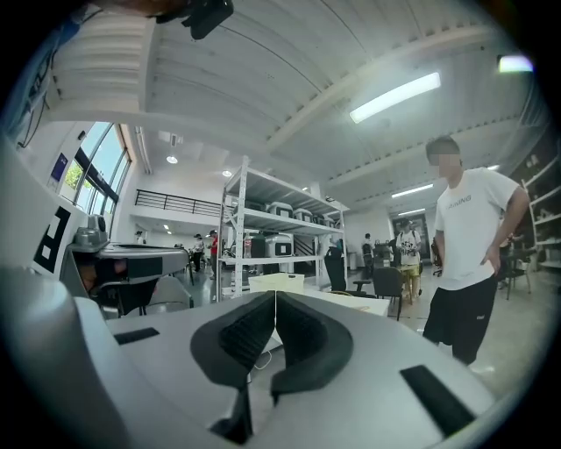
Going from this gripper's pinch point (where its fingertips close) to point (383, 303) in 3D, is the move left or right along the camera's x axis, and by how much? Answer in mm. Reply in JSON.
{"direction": "right", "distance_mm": 595}

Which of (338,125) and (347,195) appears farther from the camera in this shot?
(347,195)

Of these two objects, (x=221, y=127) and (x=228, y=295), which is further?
(x=221, y=127)

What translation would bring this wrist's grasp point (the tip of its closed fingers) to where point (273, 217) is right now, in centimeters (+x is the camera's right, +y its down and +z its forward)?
(-3.2, -13.7, 114.5)

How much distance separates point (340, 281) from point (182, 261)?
5.971 ft

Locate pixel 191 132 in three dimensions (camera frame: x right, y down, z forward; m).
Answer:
(-1.175, -1.292, 1.407)

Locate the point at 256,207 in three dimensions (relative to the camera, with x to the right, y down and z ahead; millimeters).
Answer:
(-214, -200, 1348)

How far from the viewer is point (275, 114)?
4.841 feet

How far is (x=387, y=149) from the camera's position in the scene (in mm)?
1851

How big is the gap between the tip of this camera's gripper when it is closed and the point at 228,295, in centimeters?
134.5

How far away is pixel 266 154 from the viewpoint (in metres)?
2.017

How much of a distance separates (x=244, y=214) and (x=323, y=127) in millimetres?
1765

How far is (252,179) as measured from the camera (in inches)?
52.26

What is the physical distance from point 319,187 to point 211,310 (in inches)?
118.80

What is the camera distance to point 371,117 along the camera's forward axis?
4.373ft

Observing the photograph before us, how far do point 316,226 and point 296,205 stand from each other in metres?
0.573

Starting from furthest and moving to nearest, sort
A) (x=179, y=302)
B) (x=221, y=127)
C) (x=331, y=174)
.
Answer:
1. (x=331, y=174)
2. (x=221, y=127)
3. (x=179, y=302)

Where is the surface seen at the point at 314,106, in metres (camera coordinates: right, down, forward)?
(0.439, -1.423, 1.219)

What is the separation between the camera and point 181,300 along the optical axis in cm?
106.7

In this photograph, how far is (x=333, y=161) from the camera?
241.4 centimetres

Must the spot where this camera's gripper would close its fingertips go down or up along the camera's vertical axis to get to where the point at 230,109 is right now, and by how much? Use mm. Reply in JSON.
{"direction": "up", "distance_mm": 1580}

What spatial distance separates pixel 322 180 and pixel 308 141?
129.5 centimetres

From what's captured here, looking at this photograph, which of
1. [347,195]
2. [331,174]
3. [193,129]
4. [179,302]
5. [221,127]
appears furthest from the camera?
[347,195]

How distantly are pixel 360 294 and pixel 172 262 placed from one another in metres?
1.560

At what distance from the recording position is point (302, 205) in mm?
2100

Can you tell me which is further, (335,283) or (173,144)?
(173,144)

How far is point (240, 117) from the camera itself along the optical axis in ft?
4.889
